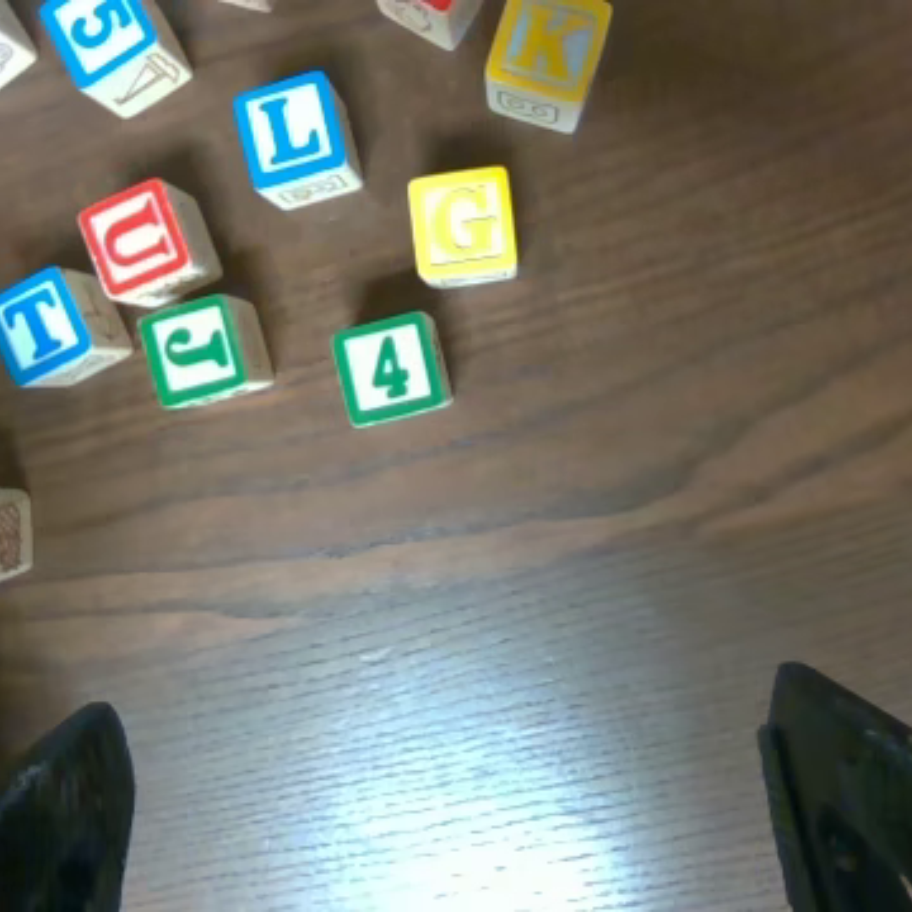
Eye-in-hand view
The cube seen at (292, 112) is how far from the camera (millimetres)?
249
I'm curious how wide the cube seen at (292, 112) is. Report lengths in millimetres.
32
